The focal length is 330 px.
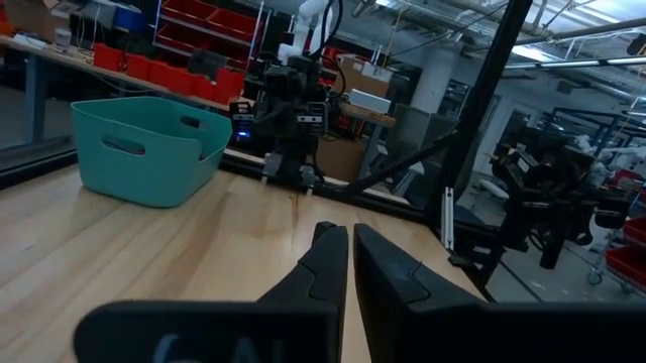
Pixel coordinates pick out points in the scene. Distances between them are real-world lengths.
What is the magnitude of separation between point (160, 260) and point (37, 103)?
116.46 inches

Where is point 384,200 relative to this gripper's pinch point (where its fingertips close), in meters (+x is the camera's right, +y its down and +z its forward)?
(0.141, 0.020, 0.729)

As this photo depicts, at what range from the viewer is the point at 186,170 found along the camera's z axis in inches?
19.47

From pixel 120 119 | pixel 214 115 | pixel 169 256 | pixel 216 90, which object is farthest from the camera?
pixel 216 90

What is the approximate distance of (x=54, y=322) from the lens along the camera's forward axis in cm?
27.4

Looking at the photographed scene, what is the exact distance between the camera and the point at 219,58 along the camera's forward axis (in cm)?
331.5

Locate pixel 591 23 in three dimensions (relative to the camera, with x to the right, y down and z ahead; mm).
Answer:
(3405, -2059, 4128)

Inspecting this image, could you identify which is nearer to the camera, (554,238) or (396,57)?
(554,238)

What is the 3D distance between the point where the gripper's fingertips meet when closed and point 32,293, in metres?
0.339

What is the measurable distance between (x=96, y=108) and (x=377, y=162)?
2615 mm

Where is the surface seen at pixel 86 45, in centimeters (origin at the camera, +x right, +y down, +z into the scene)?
(-177.1, -103.1, 239.4)

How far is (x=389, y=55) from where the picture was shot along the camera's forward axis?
431.8cm

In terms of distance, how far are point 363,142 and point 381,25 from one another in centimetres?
293.6

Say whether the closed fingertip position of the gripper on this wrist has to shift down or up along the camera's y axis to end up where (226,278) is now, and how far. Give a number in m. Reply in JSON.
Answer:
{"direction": "down", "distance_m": 0.095}

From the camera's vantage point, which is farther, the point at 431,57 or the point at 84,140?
the point at 431,57

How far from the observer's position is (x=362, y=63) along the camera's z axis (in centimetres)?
246.6

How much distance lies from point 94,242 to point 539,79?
5.904m

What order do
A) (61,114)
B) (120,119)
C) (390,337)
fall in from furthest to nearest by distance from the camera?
(61,114)
(120,119)
(390,337)

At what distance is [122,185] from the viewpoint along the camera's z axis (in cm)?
47.3

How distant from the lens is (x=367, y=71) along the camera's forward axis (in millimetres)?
2465

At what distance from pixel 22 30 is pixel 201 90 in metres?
1.380

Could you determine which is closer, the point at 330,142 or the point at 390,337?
the point at 390,337

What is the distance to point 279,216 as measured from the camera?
1.991ft

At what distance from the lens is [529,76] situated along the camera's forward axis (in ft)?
16.001

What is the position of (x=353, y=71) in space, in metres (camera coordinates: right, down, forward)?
(0.214, -0.854, 2.448)

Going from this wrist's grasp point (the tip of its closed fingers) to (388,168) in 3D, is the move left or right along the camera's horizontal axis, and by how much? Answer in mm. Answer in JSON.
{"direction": "right", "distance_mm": 137}

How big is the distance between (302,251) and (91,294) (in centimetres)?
27.6
